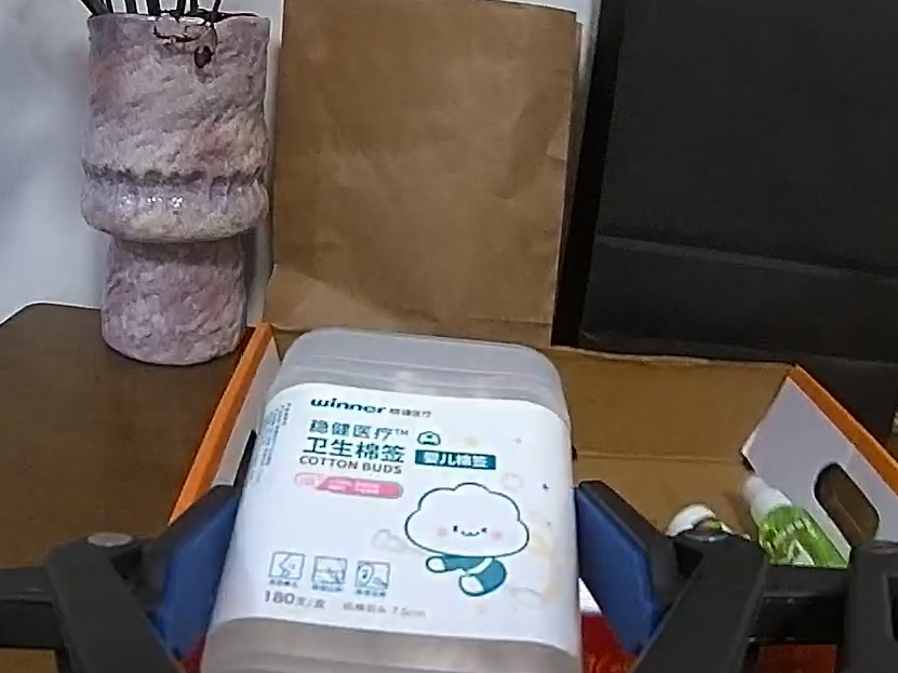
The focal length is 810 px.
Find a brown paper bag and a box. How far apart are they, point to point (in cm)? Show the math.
Brown paper bag: pixel (424, 113), depth ≈ 54.7 cm
Box: pixel (670, 430), depth ≈ 49.3 cm
Offset across the image ≈ 26.3 cm
Depth offset = 54.7 − 49.3 = 5.4 cm
Straight-line distance = √(offset across the image² + depth offset²) = √(26.3² + 5.4²) = 26.8 cm
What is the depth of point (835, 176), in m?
0.485
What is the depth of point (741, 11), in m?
0.463
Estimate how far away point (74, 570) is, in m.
0.090
